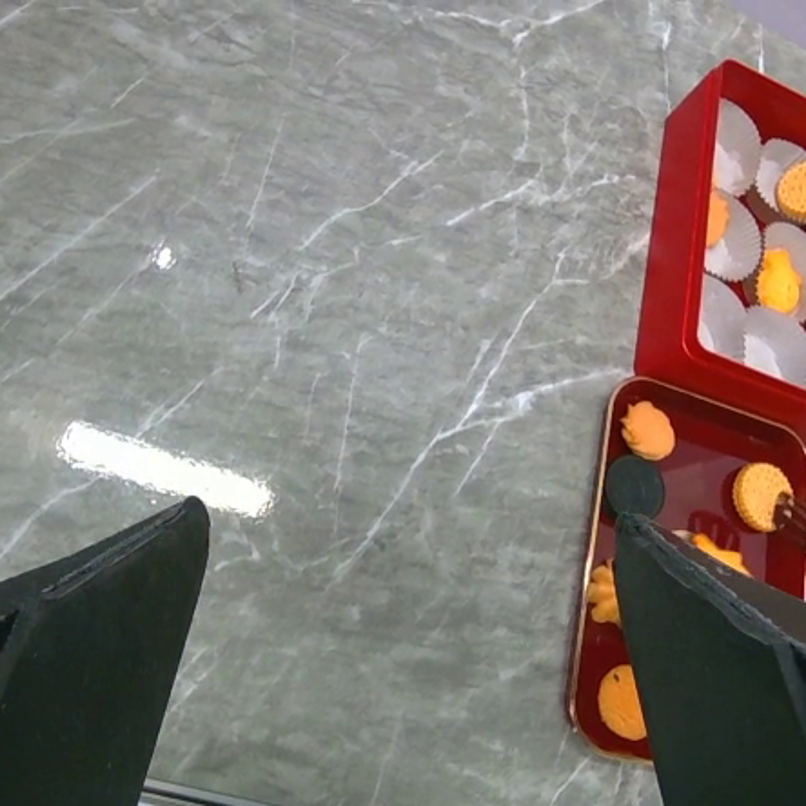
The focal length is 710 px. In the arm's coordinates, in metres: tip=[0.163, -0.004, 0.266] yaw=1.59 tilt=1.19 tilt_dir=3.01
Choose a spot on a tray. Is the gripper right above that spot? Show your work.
Tray: at (719, 436)
Spot straight below the gripper: (263, 596)
Offset right in the image ~ 0.307 m
Offset up in the image ~ 0.119 m
Image right, in the arm's axes = (cos(yaw), sin(yaw)) = (cos(1.59), sin(1.59)) = (-0.019, 1.000)
Image up, in the arm's axes = (-sin(yaw), cos(yaw)) = (-1.000, -0.019)
Move = offset right * image right + offset up * image up = 0.307 * (-0.019, 1.000) + 0.119 * (-1.000, -0.019) = (-0.125, 0.305) m
Target = tip + move = (0.163, -0.004) + (-0.125, 0.305) = (0.038, 0.301) m
Length of the move = sqrt((-0.125)**2 + 0.305**2) = 0.330 m
Lined up (within 0.02 m)? 0.330 >= 0.02, so no
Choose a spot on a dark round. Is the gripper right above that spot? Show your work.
Dark round: at (634, 489)
Spot straight below the gripper: (263, 596)
Offset right in the image ~ 0.225 m
Offset up in the image ~ 0.073 m
Image right, in the arm's axes = (cos(yaw), sin(yaw)) = (cos(1.59), sin(1.59)) = (-0.019, 1.000)
Image up, in the arm's axes = (-sin(yaw), cos(yaw)) = (-1.000, -0.019)
Move = offset right * image right + offset up * image up = 0.225 * (-0.019, 1.000) + 0.073 * (-1.000, -0.019) = (-0.077, 0.224) m
Target = tip + move = (0.163, -0.004) + (-0.077, 0.224) = (0.086, 0.220) m
Length of the move = sqrt((-0.077)**2 + 0.224**2) = 0.237 m
Lined up (within 0.02 m)? 0.237 >= 0.02, so no
